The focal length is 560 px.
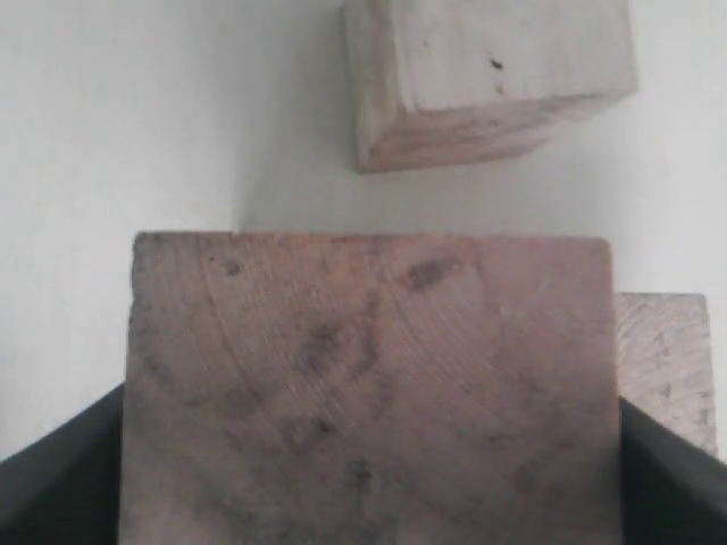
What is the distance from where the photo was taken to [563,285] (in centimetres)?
8.0

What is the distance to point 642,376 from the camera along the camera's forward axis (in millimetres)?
142

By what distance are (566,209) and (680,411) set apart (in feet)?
0.255

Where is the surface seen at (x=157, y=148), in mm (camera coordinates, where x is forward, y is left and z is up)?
(177, 64, 32)

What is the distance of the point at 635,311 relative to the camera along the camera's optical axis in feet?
0.472

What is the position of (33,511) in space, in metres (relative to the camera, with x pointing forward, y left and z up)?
(0.065, 0.038, -0.030)

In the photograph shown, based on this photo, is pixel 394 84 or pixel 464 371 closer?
pixel 464 371

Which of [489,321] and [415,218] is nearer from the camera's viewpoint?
[489,321]

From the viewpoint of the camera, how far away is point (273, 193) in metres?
0.181

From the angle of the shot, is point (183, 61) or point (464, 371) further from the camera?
point (183, 61)

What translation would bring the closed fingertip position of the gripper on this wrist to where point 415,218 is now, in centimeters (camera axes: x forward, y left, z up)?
(6.8, -1.6, 4.5)

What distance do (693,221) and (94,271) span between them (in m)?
0.204

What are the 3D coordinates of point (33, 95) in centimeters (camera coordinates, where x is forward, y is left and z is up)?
(17.3, 10.0, 4.7)

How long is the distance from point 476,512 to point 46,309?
5.78 inches

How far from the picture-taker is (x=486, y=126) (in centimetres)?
14.8

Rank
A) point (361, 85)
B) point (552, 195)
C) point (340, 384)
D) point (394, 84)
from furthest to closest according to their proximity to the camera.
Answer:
point (552, 195) > point (361, 85) > point (394, 84) > point (340, 384)

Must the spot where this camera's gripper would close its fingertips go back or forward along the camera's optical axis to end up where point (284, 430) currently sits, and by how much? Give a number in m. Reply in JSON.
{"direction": "back", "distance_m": 0.044}

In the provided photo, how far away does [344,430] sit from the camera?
76mm

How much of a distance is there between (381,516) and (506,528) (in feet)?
0.058

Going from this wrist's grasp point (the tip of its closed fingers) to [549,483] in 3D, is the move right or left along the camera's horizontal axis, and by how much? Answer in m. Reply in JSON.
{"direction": "right", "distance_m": 0.024}

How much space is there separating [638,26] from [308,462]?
20.4 cm

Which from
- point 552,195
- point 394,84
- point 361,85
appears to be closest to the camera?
point 394,84

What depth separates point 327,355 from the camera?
3.04 inches

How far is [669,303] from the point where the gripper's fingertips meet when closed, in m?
0.084

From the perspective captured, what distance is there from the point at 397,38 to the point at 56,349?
0.130 metres

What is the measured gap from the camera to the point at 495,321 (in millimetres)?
79

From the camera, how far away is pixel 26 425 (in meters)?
0.163
